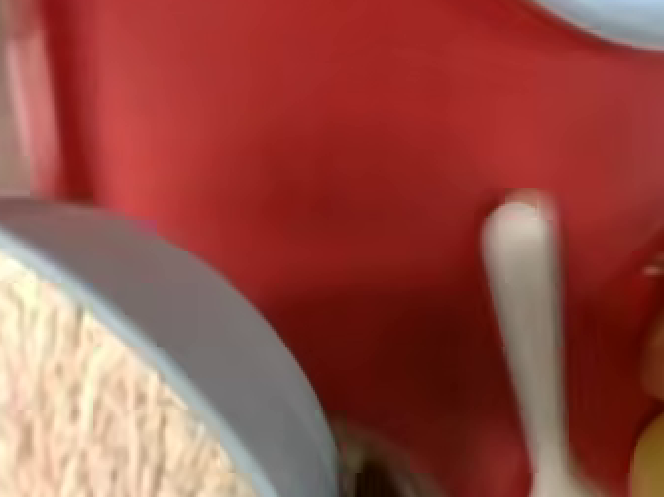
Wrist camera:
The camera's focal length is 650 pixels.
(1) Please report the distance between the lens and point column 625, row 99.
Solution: 21.2 cm or so.
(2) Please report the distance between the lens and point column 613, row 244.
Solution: 22.1 cm or so.
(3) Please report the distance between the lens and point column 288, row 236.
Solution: 21.2 cm or so.
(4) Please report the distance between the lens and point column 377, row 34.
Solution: 20.3 cm or so.
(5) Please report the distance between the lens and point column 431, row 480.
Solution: 23.2 cm or so.
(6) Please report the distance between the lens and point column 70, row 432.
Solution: 11.4 cm or so.
